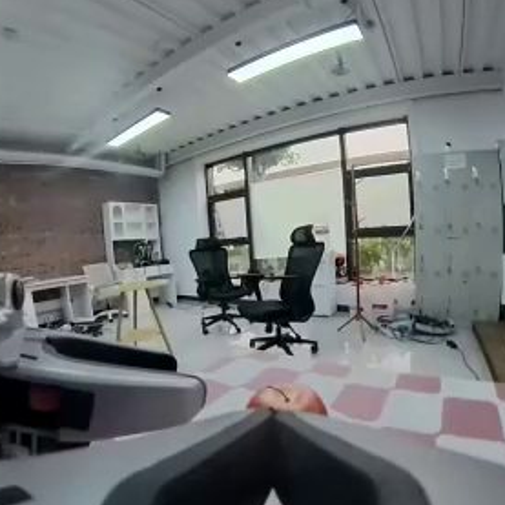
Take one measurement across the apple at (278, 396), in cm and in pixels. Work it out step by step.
Physical size ≈ 6.9 cm
Edges: (253, 394), (324, 402)
Size in the image = √((324 - 253)² + (402 - 394)²) = 71 px
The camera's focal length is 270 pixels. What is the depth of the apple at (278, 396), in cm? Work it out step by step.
Distance from the camera = focal length · physical size / size in the image = 270 · 6.9 / 71 = 26.2 cm
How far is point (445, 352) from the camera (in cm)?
221.5
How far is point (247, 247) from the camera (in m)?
4.716
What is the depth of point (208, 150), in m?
4.456
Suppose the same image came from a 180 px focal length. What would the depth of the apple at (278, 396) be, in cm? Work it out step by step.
Distance from the camera = focal length · physical size / size in the image = 180 · 6.9 / 71 = 17.5 cm
